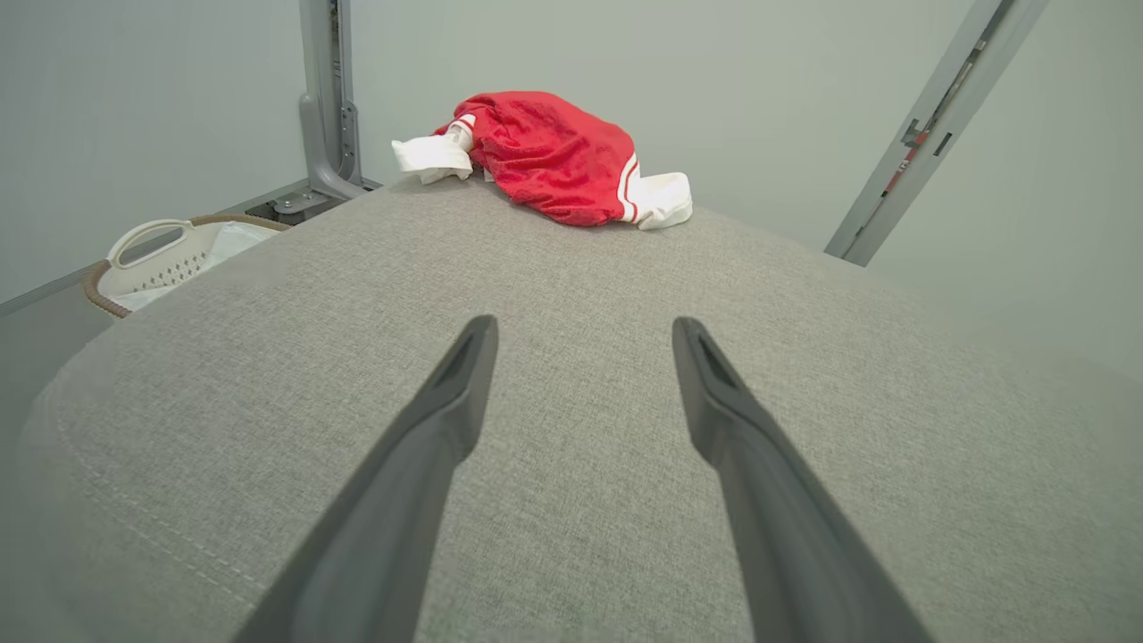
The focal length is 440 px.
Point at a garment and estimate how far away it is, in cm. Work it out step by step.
Position in the image: (557, 157)
Opposite edges: (444, 125), (690, 197)
Size in pixels = √((690 − 444)² + (197 − 125)²) = 256 px
True size ≈ 24.5 cm
Depth = focal length × true size ÷ size in pixels = 440 × 24.5 ÷ 256 = 42.1 cm
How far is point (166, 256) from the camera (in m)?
0.582
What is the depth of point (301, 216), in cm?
87.5
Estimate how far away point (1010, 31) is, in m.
0.537
